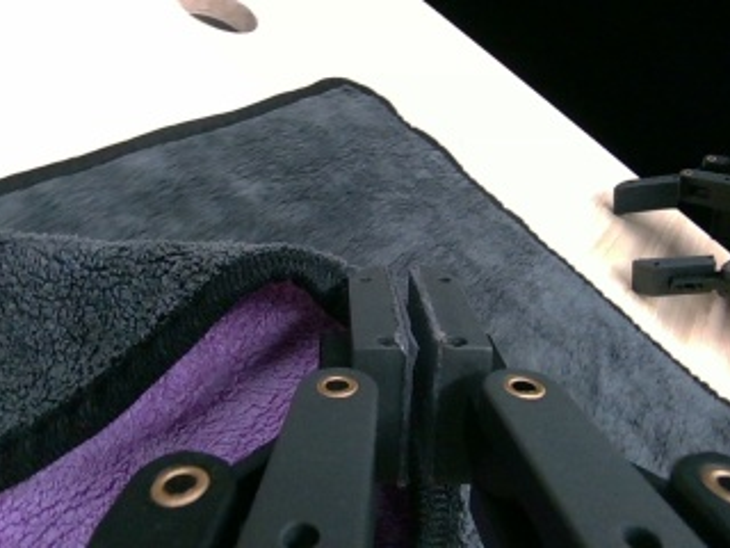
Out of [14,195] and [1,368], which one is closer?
[1,368]

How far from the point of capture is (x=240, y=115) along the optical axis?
0.24 metres

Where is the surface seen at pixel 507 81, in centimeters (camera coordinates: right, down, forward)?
(12.5, -16.9, 43.3)

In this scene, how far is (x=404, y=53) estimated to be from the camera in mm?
376

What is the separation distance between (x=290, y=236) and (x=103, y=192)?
0.233 ft

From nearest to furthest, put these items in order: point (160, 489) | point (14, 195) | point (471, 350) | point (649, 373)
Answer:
1. point (160, 489)
2. point (471, 350)
3. point (14, 195)
4. point (649, 373)

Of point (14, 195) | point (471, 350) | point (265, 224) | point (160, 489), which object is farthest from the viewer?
point (265, 224)

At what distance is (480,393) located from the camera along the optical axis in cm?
7.2

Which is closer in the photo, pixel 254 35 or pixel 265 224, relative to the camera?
pixel 265 224

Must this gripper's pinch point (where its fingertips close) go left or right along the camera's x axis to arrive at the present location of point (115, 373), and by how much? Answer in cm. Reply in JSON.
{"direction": "left", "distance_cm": 6.4}

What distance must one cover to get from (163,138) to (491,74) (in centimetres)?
31.6

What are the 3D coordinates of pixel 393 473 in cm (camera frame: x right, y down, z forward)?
(0.5, 3.3, 8.1)

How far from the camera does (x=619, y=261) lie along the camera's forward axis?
319 mm

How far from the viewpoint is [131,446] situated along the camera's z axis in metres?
0.11

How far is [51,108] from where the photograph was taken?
0.20 m

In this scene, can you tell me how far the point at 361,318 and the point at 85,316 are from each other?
6.7 cm

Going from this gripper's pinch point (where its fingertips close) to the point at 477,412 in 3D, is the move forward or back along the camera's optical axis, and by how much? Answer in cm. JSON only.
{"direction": "back", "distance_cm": 3.8}

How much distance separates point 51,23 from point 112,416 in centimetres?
21.0

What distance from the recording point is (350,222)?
223 mm

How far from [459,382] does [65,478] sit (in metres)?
0.08

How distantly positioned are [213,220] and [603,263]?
0.783 ft

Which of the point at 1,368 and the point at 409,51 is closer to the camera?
the point at 1,368

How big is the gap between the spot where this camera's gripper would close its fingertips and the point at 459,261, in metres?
0.14

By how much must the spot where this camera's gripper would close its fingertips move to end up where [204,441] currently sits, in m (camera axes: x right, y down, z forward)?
(-0.048, 0.036, 0.010)

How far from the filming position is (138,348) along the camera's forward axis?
113 mm

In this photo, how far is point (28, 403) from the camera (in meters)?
0.10

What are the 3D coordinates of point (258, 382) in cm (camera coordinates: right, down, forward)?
(-3.1, 3.2, 14.5)
